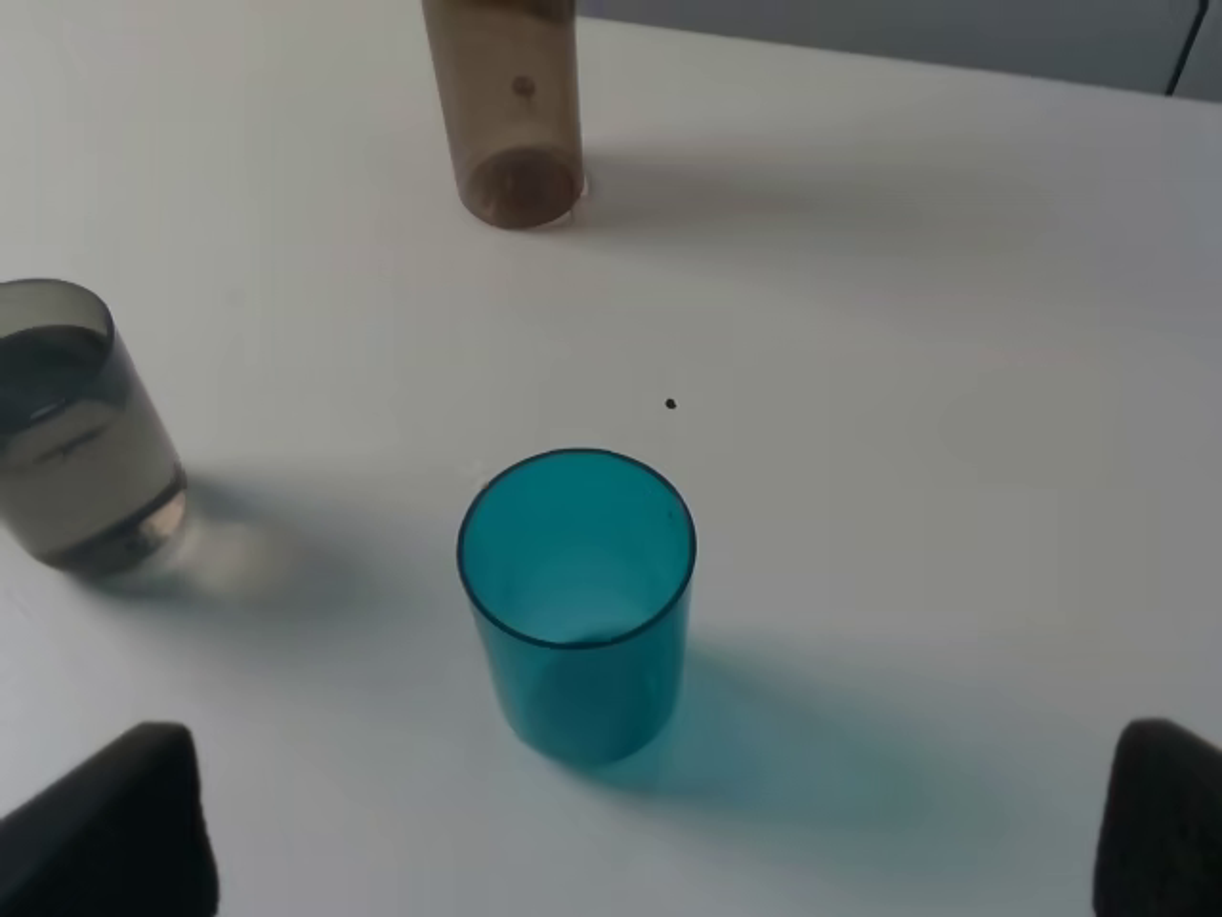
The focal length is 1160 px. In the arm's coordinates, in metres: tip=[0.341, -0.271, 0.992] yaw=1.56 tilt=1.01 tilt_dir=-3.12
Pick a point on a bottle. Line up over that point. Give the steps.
Bottle: pixel (503, 52)
Going straight down, the gripper lands: below the image
Offset right in the image: about -0.049 m
Offset up in the image: about 0.387 m
Image right, in the arm's axes = (cos(yaw), sin(yaw)) = (cos(1.56), sin(1.56)) = (0.011, 1.000)
Image up, in the arm's axes = (-sin(yaw), cos(yaw)) = (-1.000, 0.011)
Move = offset right * image right + offset up * image up = -0.049 * (0.011, 1.000) + 0.387 * (-1.000, 0.011) = (-0.388, -0.045) m
Goal = tip + move = (0.341, -0.271) + (-0.388, -0.045) = (-0.047, -0.316) m
Length of the move = sqrt((-0.388)^2 + (-0.045)^2) = 0.391 m
Already lined up (within 0.02 m)? 0.391 >= 0.02, so no
